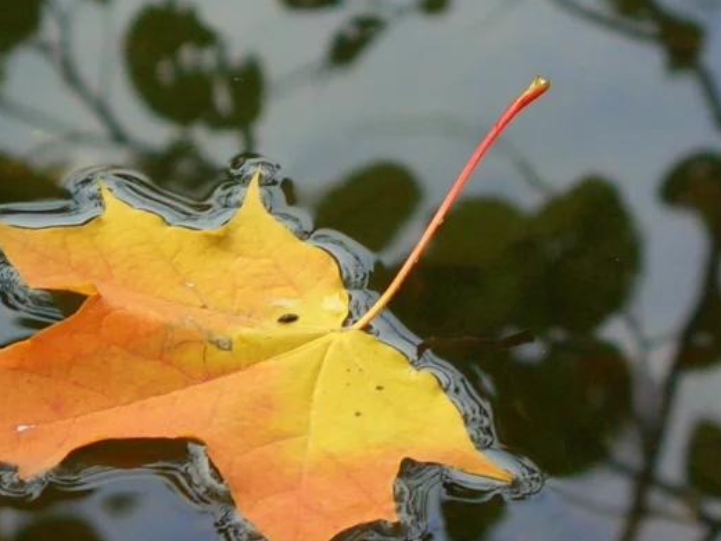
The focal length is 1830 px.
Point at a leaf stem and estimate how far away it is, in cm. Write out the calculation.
Pixel: (451, 197)
Edges: (359, 328), (540, 75)
Size in the image = √((540 - 359)² + (328 - 75)²) = 311 px
Actual size ≈ 6.0 cm
Depth = focal length × actual size / size in the image = 1830 × 6.0 / 311 = 35.3 cm
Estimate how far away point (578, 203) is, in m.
0.360
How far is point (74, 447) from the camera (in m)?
0.295
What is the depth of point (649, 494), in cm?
31.4
